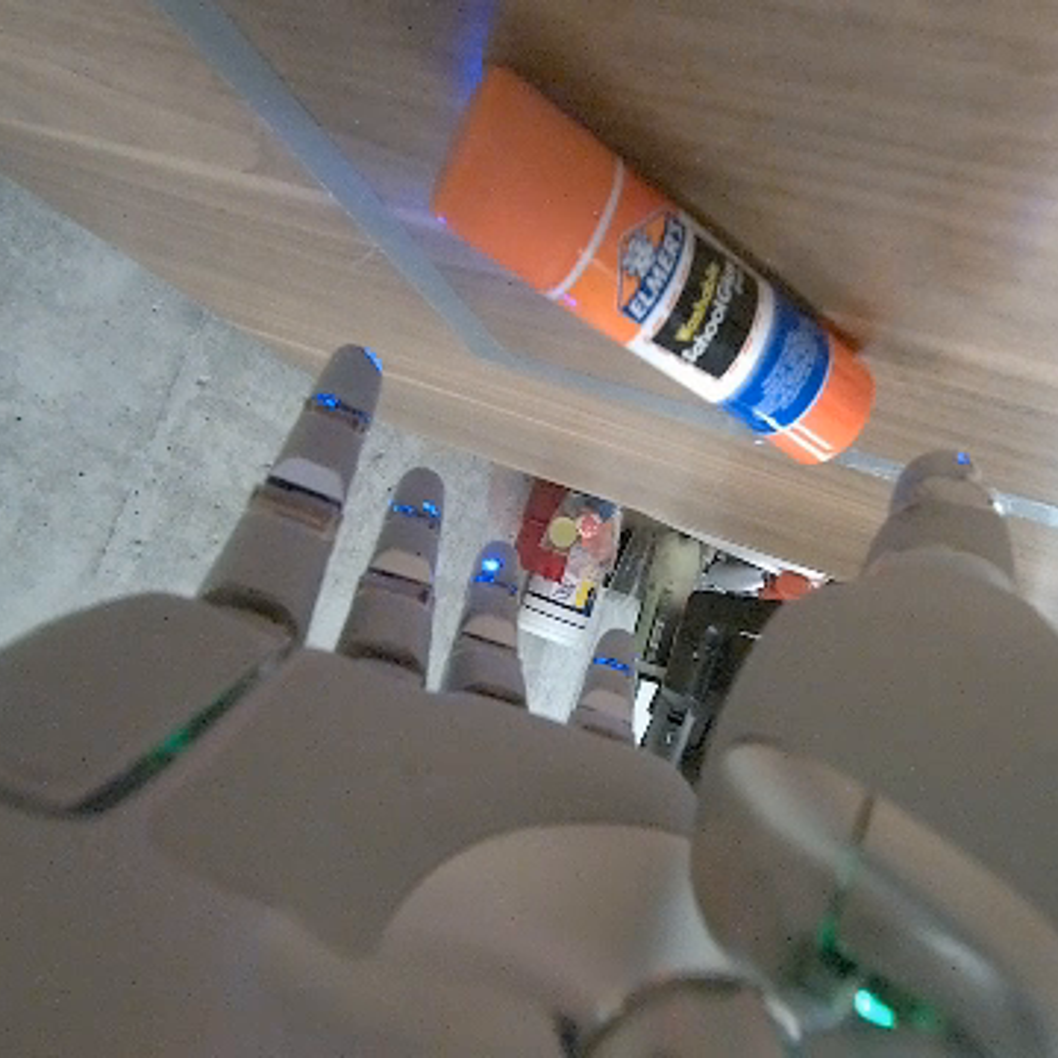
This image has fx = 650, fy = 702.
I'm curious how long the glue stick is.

It comes to about 0.104 meters.

